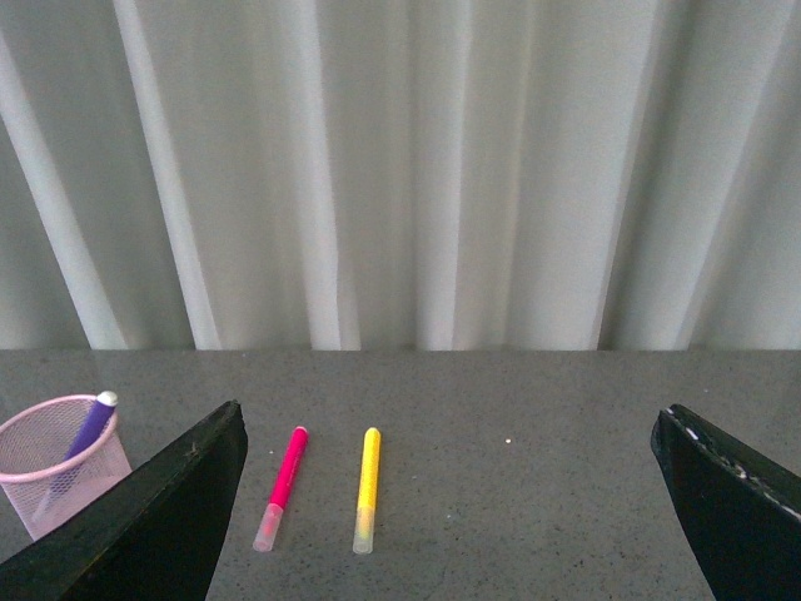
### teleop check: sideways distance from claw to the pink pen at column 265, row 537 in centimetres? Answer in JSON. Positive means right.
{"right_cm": -11.8}

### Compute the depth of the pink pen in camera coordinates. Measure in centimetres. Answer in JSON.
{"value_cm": 40.0}

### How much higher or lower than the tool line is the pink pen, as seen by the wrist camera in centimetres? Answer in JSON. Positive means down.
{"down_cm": 29.2}

